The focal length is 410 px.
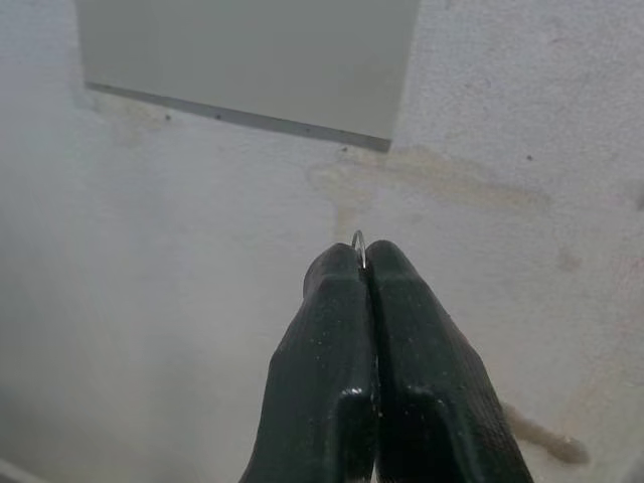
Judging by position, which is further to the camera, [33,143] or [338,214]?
[33,143]

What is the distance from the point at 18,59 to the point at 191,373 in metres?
0.368

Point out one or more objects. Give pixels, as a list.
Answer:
- thin metal key ring [358,242]

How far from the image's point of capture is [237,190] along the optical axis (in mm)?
363

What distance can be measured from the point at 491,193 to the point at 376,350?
25.9 cm

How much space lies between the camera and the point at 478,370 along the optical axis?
0.062 metres

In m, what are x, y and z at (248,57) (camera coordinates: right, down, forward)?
(-0.053, -0.137, 0.308)

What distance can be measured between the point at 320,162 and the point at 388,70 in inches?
3.37

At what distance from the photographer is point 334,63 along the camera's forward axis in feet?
0.951

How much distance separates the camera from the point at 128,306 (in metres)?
0.475

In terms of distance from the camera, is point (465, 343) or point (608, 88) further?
point (608, 88)

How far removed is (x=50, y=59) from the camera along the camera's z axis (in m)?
0.373

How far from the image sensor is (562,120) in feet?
0.852

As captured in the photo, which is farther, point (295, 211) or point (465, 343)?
point (295, 211)

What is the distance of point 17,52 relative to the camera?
382 mm

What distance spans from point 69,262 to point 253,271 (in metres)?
0.242

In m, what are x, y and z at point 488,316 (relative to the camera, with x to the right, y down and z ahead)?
(0.139, 0.064, 0.332)

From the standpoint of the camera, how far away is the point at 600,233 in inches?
11.00
